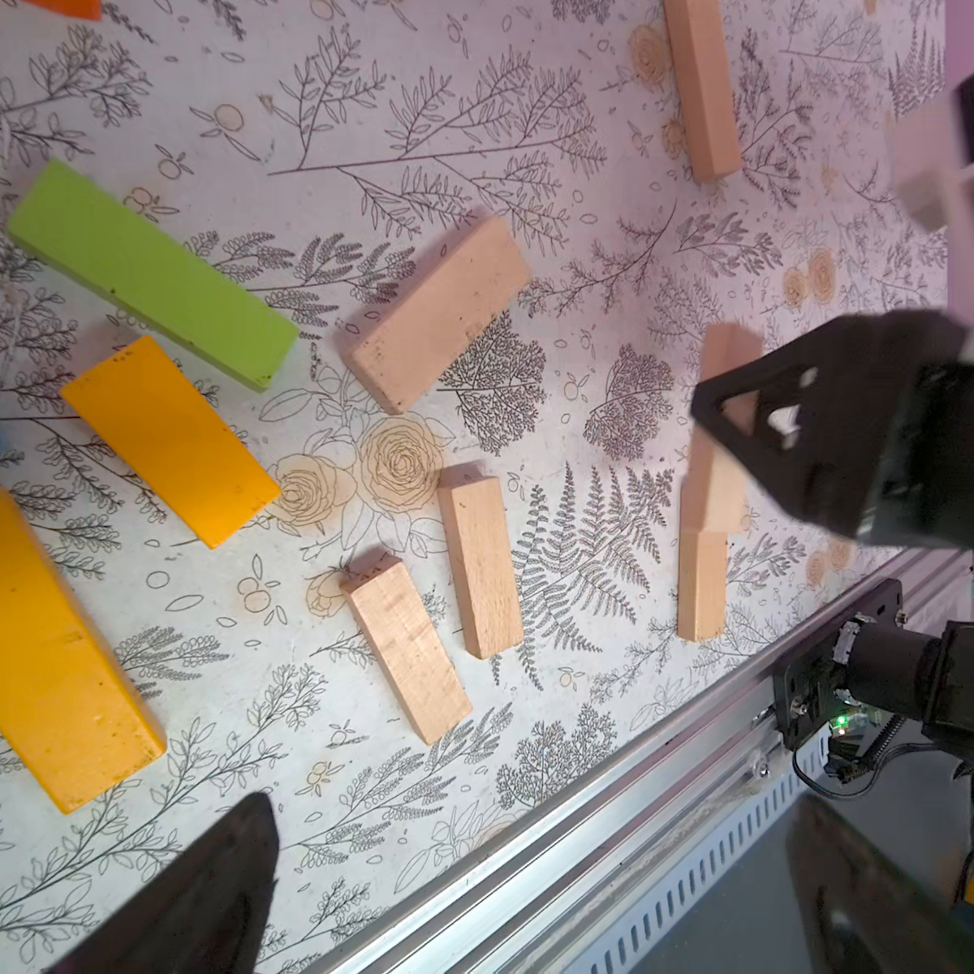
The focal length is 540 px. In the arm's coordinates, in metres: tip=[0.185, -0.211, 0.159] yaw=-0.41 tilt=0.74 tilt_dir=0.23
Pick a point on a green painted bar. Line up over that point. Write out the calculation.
Green painted bar: pixel (149, 274)
Where the gripper would land: (317, 625)
Error right in the image ≈ -0.050 m
Error up in the image ≈ 0.113 m
Image right, in the arm's axes = (cos(yaw), sin(yaw)) = (cos(-0.41), sin(-0.41)) = (0.917, -0.399)
Image up, in the arm's axes = (-sin(yaw), cos(yaw)) = (0.399, 0.917)
Move = error right * image right + error up * image up = -0.050 * (0.917, -0.399) + 0.113 * (0.399, 0.917) = (-0.001, 0.124) m
Target = tip + move = (0.185, -0.211) + (-0.001, 0.124) = (0.184, -0.087) m
Length of the move = sqrt((-0.001)^2 + 0.124^2) = 0.124 m
Lined up before the move (within 0.02 m)? 0.124 >= 0.02, so no
